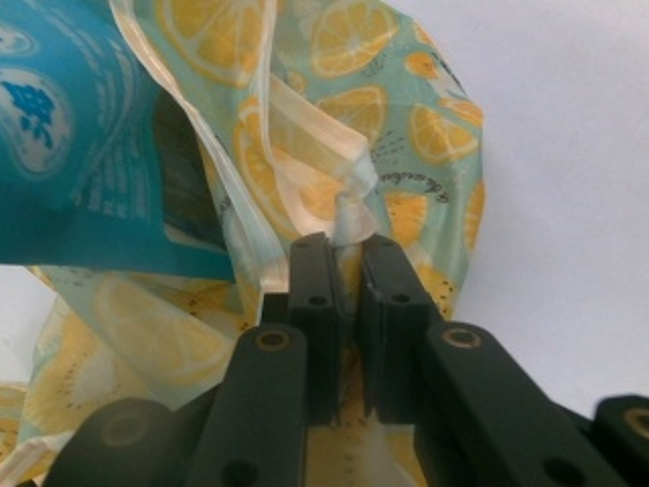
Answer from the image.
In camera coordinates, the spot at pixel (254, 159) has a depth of 132 mm.
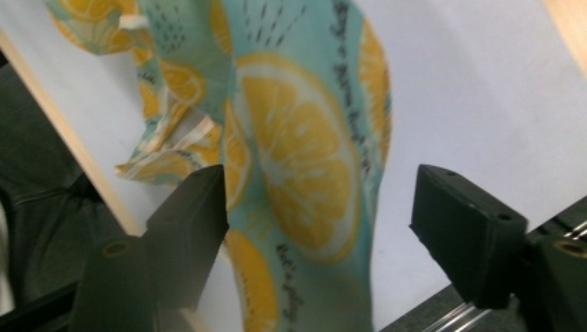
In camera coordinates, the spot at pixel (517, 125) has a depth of 330 mm.
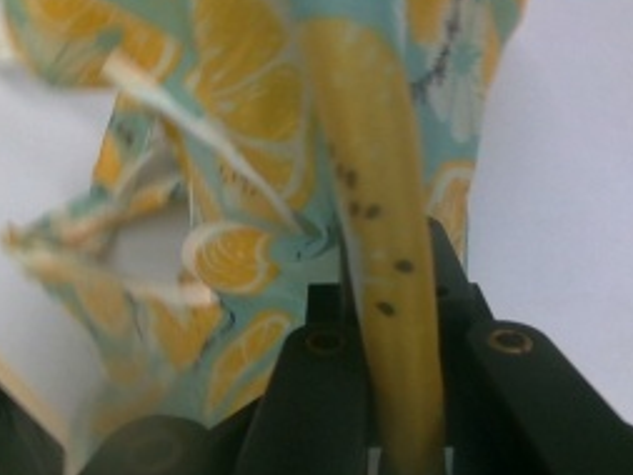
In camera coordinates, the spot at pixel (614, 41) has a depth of 295 mm.
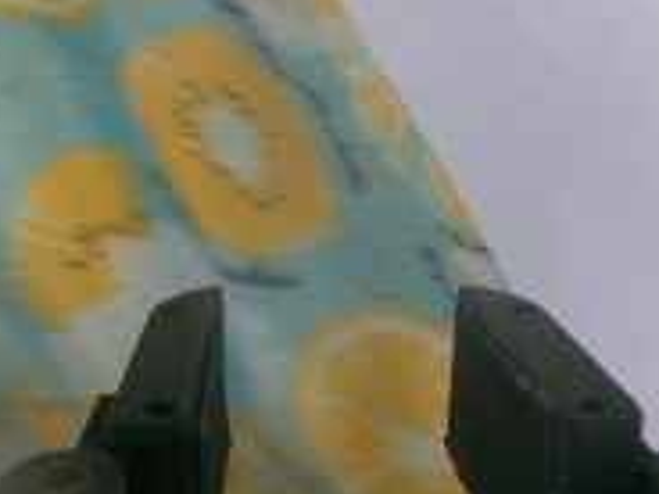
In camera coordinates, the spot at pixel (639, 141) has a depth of 382 mm.
